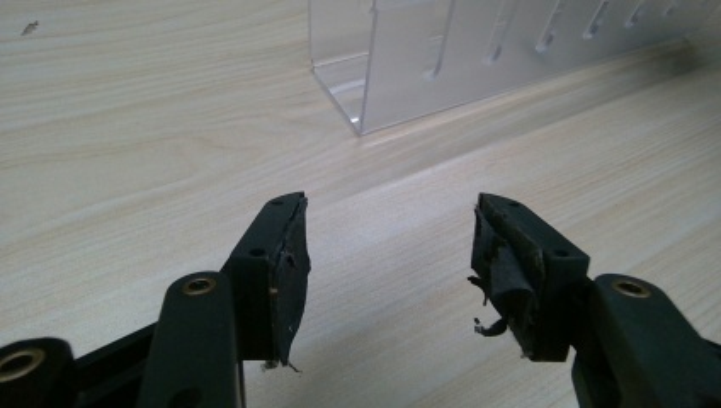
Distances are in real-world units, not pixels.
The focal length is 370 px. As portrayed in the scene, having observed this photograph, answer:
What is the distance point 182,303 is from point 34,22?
281mm

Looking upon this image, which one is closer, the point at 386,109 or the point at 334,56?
the point at 386,109

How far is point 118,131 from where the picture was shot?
7.44 inches

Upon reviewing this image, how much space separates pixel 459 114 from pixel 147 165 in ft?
0.563

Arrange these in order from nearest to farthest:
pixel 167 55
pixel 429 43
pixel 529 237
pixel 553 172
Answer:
pixel 529 237
pixel 429 43
pixel 553 172
pixel 167 55

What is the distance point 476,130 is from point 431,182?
2.04 inches

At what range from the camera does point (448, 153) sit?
0.658ft

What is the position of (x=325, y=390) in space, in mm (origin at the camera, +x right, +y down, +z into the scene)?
(-12, 65, 129)

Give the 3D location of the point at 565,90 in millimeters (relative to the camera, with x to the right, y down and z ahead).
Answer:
(136, -75, 243)

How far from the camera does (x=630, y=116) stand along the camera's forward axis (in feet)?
0.765

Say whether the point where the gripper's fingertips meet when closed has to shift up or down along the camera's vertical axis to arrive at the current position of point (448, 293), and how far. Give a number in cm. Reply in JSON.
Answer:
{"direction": "down", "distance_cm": 3.0}

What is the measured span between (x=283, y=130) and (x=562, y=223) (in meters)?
0.151

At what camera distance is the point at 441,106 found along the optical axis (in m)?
0.216

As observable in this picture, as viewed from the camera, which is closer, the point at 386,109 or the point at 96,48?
the point at 386,109

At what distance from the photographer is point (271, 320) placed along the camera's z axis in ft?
0.243

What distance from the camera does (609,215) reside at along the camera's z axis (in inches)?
7.31

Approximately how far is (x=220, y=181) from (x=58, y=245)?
6.9 centimetres

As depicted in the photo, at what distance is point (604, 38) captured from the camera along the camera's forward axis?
24.3cm

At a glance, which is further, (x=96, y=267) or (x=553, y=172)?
(x=553, y=172)

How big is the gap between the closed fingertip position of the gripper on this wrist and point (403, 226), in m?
0.058

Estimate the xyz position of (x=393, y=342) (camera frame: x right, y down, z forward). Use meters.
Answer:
(0.013, 0.053, 0.140)

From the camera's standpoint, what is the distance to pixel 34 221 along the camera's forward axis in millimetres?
156

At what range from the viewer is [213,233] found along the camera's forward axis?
0.527ft

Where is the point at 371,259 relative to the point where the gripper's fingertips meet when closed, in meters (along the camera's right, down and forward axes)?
(-0.005, 0.016, 0.046)

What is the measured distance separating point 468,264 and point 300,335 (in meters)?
0.078

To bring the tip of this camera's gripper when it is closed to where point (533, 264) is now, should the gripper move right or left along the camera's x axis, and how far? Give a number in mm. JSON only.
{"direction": "right", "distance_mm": 27}

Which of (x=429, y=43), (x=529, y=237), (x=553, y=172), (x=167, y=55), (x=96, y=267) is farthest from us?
(x=167, y=55)
